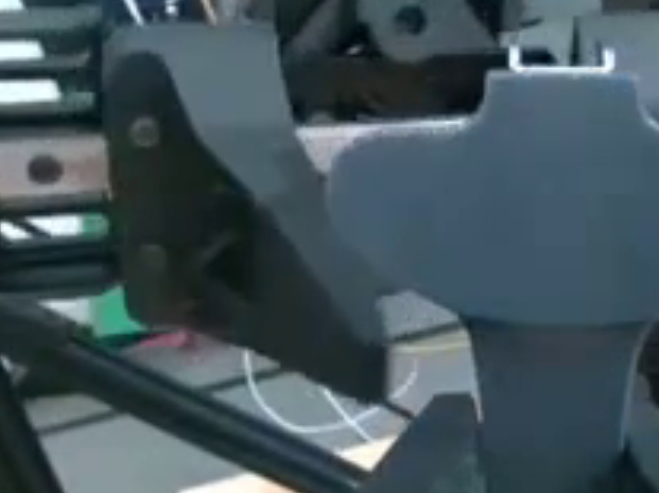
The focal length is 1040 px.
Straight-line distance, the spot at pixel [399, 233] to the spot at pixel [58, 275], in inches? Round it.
6 in
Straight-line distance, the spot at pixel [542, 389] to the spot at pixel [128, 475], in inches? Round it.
107 in
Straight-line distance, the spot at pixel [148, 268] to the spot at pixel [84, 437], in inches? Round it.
116 in
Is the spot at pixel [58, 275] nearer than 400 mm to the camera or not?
yep
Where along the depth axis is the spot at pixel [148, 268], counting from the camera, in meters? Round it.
0.21 m
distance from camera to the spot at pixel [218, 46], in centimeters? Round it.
19 cm
